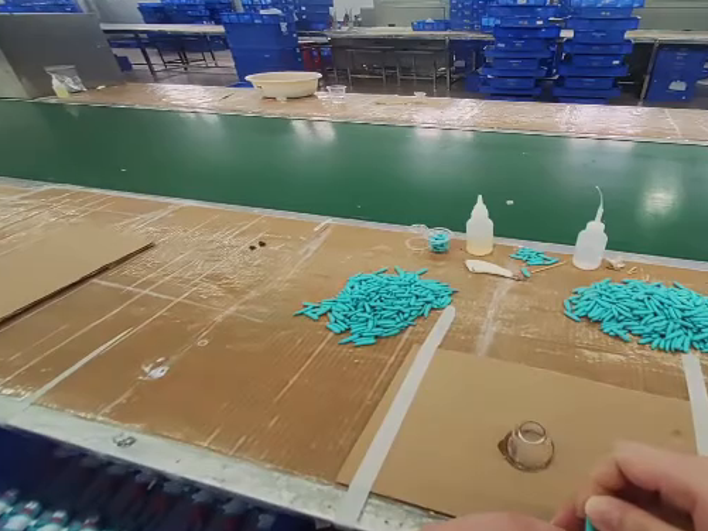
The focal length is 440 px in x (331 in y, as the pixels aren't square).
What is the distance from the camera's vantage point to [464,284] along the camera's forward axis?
0.548 metres

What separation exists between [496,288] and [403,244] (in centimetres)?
16.5

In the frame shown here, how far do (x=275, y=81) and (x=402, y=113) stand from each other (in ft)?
1.864

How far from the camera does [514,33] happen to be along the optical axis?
3.120 metres

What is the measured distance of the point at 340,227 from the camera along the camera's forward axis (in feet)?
2.320

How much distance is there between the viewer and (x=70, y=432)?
48.5 centimetres

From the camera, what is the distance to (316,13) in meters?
4.387

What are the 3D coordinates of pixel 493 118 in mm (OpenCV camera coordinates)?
(405, -573, 1205)

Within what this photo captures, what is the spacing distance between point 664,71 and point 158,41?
23.800ft

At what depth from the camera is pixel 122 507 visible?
66.1cm

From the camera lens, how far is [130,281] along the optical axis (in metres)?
0.669

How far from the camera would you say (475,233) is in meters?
0.571

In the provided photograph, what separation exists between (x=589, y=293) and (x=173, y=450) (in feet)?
1.428

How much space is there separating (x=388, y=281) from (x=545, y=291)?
0.191m

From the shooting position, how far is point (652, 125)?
3.326 ft

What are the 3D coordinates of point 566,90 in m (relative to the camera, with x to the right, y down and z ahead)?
(1.743, -1.905, 3.183)

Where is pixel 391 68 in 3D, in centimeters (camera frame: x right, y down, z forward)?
(35.5, -276.2, 441.1)
